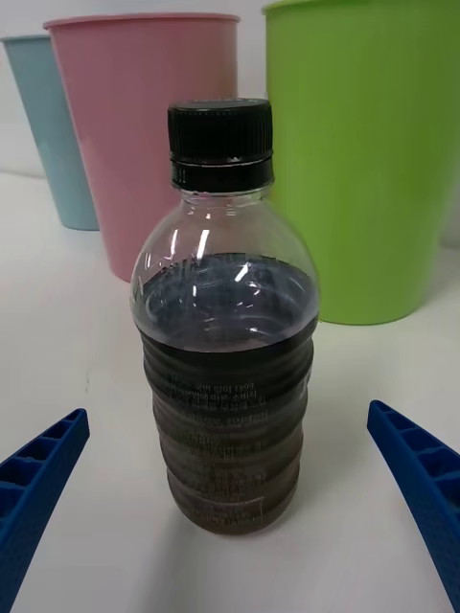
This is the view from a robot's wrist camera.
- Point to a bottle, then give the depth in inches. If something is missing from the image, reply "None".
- 226,353, 4.5 inches
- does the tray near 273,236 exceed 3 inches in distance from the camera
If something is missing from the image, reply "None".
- None
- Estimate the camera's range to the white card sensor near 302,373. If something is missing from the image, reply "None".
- None
